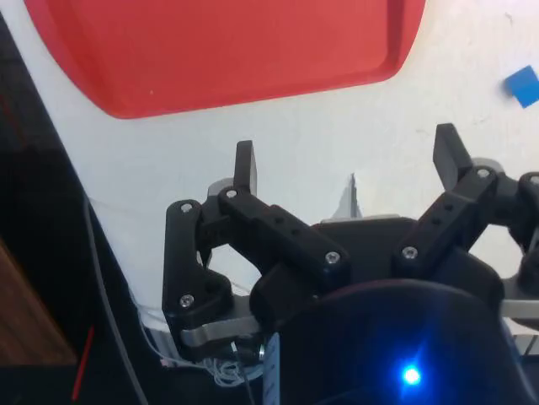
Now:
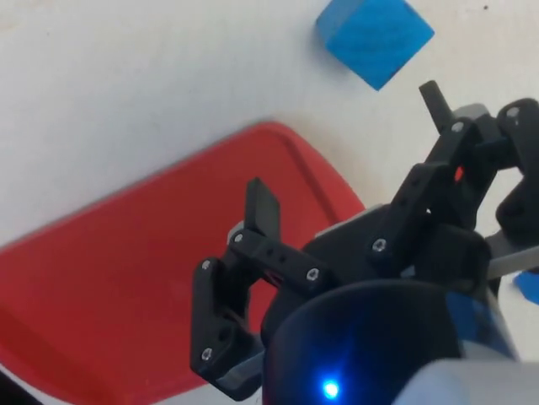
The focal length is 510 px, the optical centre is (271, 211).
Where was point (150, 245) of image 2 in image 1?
out of view
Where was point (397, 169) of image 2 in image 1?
out of view
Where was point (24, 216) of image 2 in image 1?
out of view
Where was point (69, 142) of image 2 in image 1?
out of view
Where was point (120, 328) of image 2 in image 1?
[148, 17]
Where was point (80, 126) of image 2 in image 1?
out of view
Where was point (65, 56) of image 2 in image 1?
out of view
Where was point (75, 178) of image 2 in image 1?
out of view
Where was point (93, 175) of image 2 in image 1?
out of view
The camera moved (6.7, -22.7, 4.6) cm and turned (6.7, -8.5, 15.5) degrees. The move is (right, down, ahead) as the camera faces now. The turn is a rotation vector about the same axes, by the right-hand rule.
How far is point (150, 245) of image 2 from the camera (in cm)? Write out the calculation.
Same point in image 1: out of view, so can't triangulate
Depth ~ 46.1 cm
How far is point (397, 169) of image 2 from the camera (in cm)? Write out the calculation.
Same point in image 1: out of view, so can't triangulate
Depth ~ 43.2 cm
